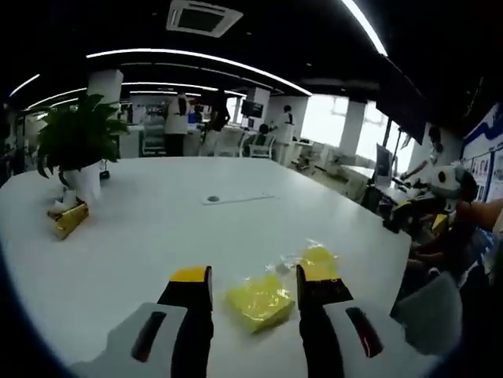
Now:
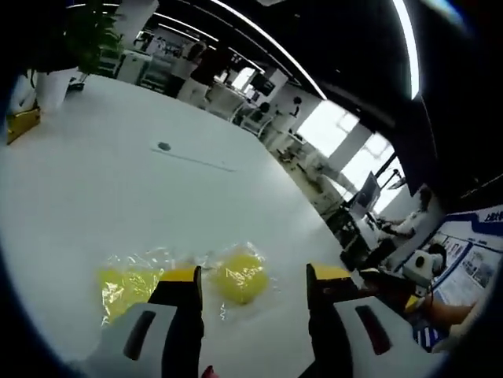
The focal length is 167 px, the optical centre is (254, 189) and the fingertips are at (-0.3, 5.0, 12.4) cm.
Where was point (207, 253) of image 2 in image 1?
[287, 256]
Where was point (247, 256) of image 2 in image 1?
[313, 247]
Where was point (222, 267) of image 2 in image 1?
[301, 261]
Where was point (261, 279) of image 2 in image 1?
[330, 260]
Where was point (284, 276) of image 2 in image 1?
[345, 254]
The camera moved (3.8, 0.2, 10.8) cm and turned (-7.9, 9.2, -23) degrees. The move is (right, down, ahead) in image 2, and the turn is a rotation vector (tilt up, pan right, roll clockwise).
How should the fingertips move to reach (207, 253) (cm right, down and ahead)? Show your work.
In image 1: (287, 256)
Lens distortion: too large to triangulate
Depth ≈ 26.1 cm
Right of the camera ≈ -8.1 cm
Down from the camera ≈ 11.0 cm
Offset = (right, down, depth) - fingertips = (-8.1, 11.0, 26.1) - (-0.3, 5.0, 12.4) = (-7.8, 6.0, 13.7) cm
Would closing now pinch that exact spot? no
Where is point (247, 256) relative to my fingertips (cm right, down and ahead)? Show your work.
In image 1: (313, 247)
Lens distortion: too large to triangulate
Depth ≈ 26.1 cm
Right of the camera ≈ -1.3 cm
Down from the camera ≈ 11.1 cm
Offset = (right, down, depth) - fingertips = (-1.3, 11.1, 26.1) - (-0.3, 5.0, 12.4) = (-1.0, 6.1, 13.7) cm
Would closing now pinch that exact spot? no
